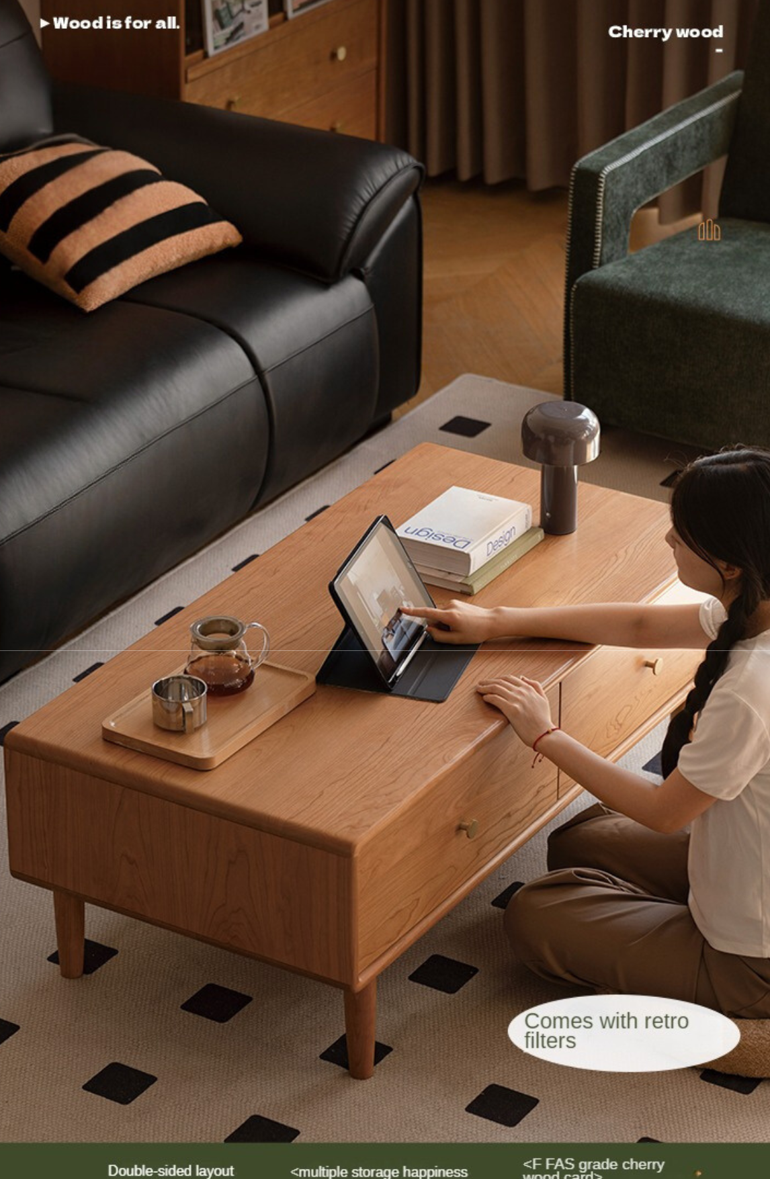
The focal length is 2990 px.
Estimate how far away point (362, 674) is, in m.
4.125
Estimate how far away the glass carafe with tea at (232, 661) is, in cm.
404.9
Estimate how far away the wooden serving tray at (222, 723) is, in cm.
397.1
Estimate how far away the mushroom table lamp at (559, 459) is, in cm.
441.8
